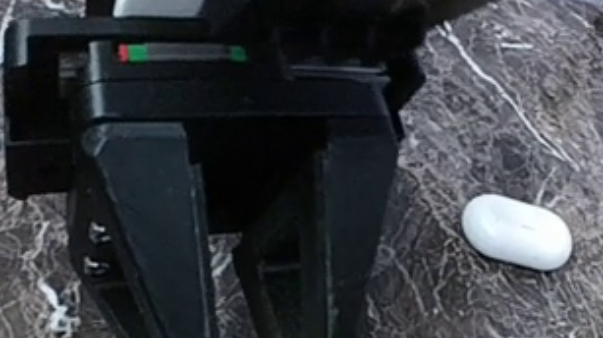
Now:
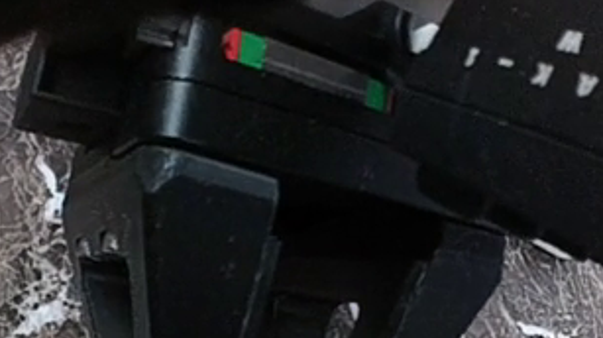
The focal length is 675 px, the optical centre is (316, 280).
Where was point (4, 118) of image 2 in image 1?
[7, 253]
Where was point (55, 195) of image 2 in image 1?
[58, 308]
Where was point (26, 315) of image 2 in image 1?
out of view
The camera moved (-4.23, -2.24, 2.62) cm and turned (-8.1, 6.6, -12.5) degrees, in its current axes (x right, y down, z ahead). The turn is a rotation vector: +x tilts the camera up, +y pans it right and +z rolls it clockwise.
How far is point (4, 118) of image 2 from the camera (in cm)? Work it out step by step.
Same point in image 1: (7, 253)
Lens distortion: too large to triangulate
Estimated depth ≈ 23.2 cm
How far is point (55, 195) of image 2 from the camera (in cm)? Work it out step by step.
Same point in image 1: (58, 308)
Lens distortion: too large to triangulate
Estimated depth ≈ 23.0 cm
